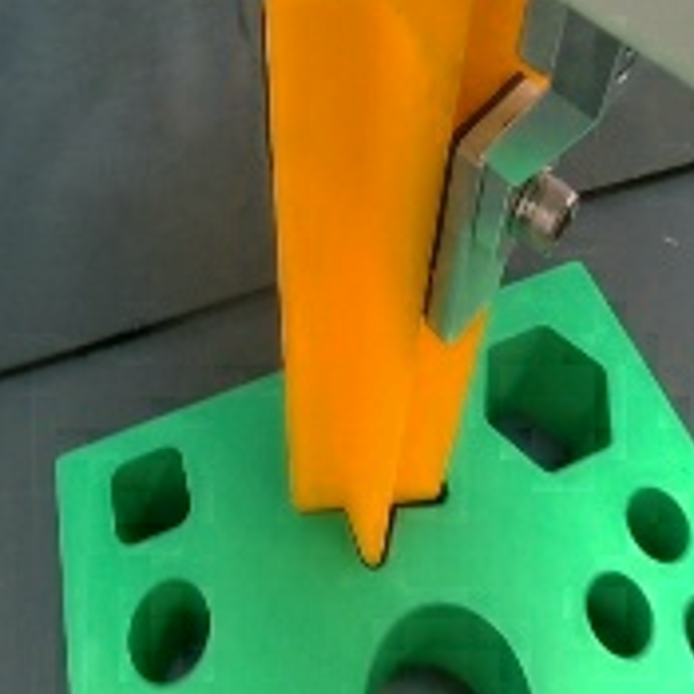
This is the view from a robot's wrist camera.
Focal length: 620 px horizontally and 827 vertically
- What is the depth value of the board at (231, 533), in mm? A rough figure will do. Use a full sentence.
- The depth of the board at (231, 533) is 217 mm.
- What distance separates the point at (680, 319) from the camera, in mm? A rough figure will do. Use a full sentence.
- The range from the camera to the point at (680, 319) is 330 mm.
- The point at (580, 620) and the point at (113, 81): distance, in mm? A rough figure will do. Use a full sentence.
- The point at (580, 620) and the point at (113, 81) are 269 mm apart.
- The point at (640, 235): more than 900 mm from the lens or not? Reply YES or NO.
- NO
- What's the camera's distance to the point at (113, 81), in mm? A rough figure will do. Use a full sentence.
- The z-distance from the camera to the point at (113, 81) is 299 mm.
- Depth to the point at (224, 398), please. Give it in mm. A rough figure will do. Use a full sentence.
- As far as I can tell, the point at (224, 398) is 244 mm from the camera.
